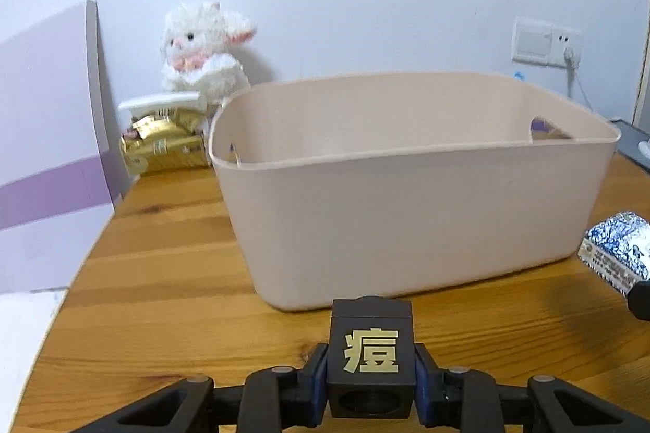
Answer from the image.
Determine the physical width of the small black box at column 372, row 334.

It measures about 30 millimetres.

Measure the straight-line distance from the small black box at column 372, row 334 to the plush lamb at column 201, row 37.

It's about 549 millimetres.

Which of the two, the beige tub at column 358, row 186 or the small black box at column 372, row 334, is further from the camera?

The beige tub is deeper.

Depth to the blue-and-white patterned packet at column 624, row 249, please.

Maybe 167 millimetres.

